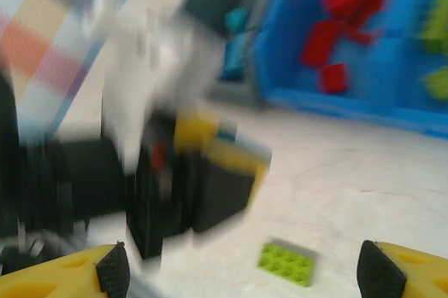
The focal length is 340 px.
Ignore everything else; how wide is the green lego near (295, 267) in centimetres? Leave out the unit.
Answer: 3.1
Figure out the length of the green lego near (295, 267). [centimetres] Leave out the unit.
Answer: 6.4
